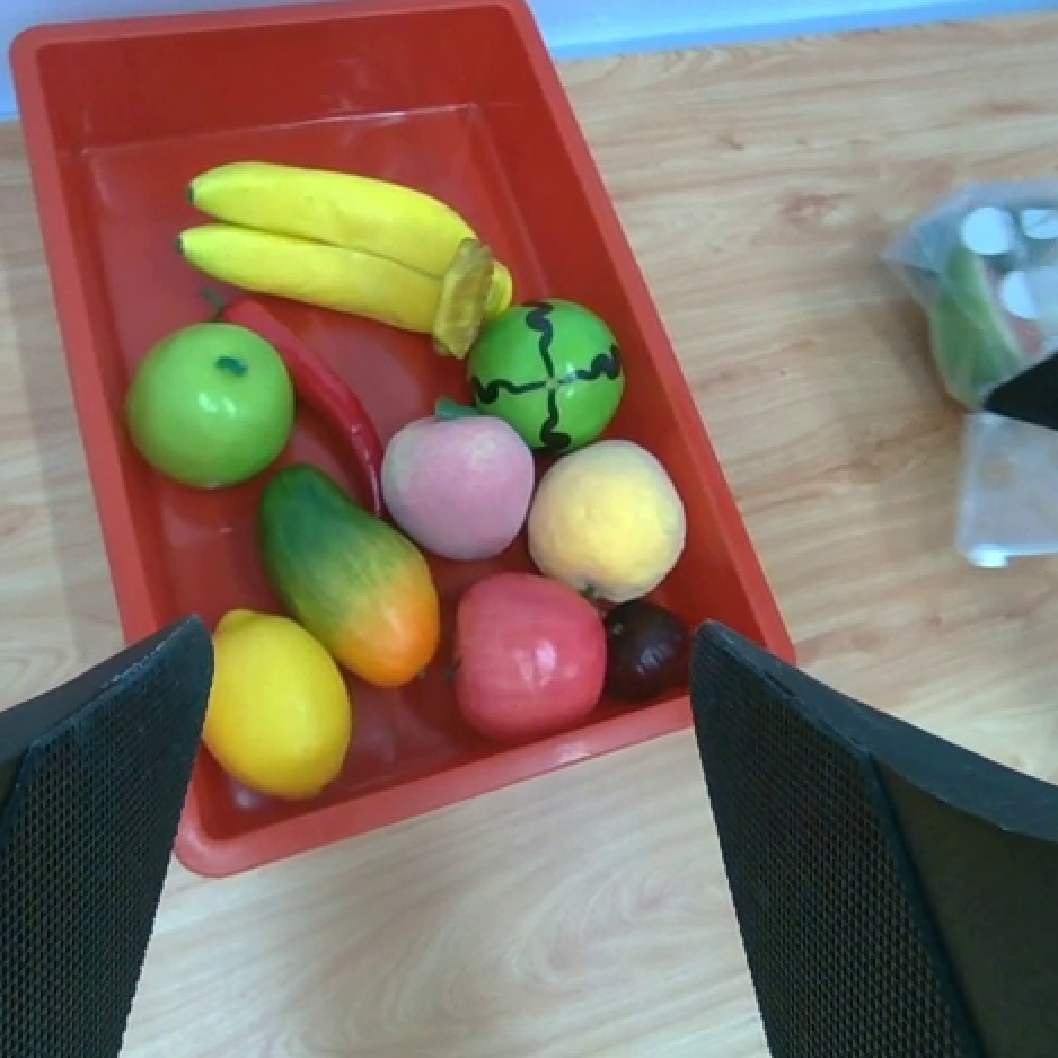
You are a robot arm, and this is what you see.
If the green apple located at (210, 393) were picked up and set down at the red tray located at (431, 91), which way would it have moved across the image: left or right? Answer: Right.
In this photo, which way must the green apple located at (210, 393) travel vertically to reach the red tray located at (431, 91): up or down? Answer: Up.
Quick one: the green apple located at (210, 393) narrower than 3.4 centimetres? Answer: No.
